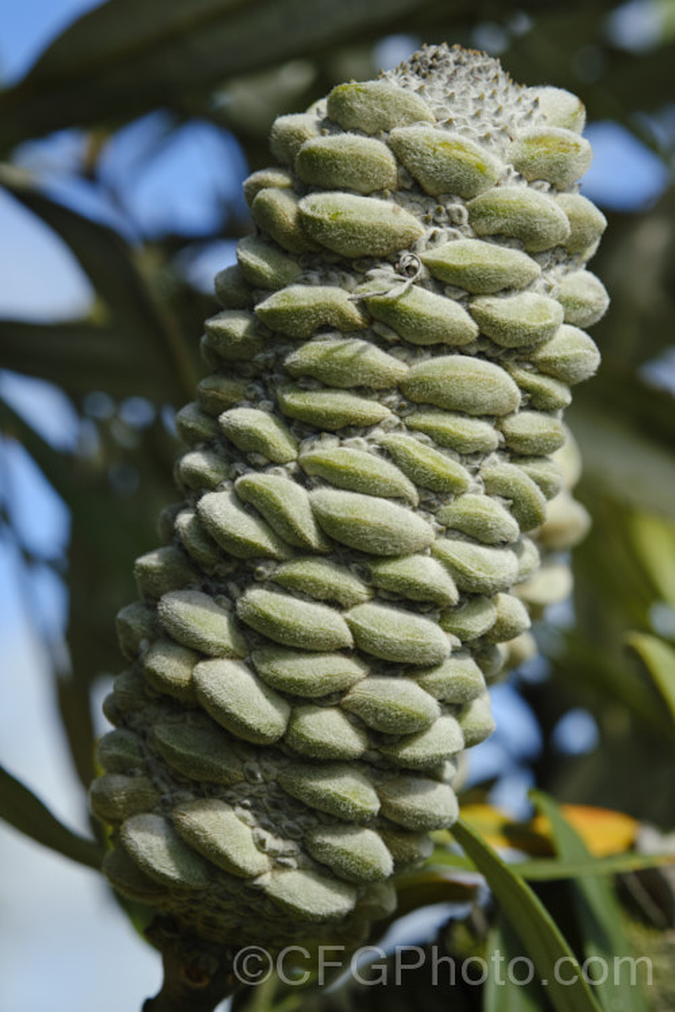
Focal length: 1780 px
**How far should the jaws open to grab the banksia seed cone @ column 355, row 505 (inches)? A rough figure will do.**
2

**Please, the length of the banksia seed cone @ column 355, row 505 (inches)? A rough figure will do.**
5

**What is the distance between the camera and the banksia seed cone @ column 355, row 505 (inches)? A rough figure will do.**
10

